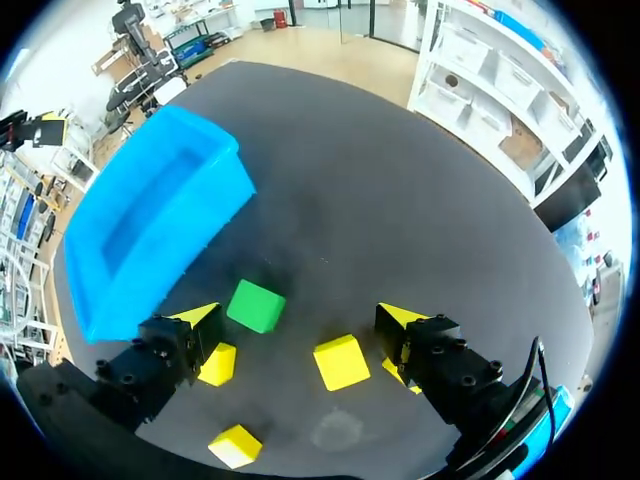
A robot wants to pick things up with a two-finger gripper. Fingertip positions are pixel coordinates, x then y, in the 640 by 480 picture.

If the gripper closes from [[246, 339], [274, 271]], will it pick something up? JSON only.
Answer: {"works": true}

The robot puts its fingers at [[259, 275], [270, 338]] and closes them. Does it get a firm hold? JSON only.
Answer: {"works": true}

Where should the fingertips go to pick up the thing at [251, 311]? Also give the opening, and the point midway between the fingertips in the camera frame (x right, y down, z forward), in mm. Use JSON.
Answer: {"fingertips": [[232, 292], [293, 321]], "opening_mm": 54, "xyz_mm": [-35, 56, 153]}

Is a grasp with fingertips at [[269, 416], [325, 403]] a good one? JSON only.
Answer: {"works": false, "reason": "misses"}

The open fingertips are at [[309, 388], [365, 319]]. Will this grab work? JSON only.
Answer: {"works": true}

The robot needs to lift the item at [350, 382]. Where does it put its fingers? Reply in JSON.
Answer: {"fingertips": [[307, 369], [373, 344]]}

